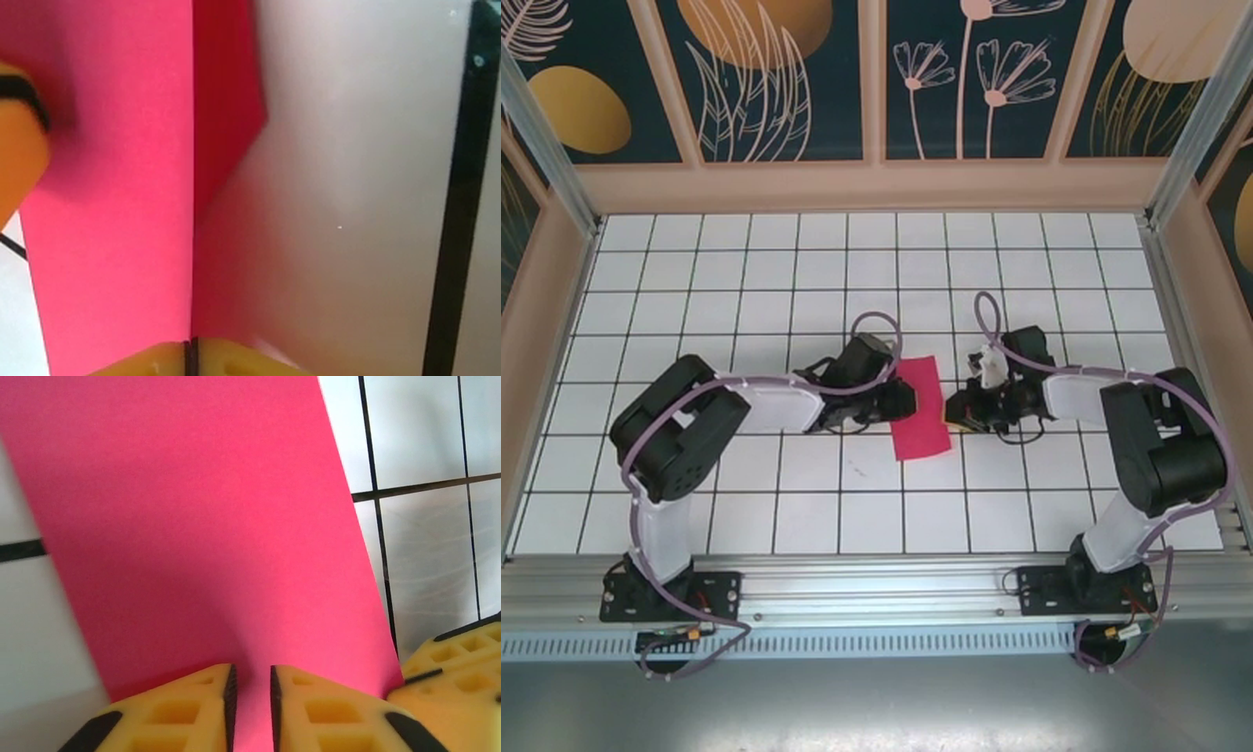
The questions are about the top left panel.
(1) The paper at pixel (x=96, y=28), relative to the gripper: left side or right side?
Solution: Compared with the jaws, the paper at pixel (x=96, y=28) is off to the left.
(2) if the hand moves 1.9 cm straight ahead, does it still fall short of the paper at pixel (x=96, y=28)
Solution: Yes.
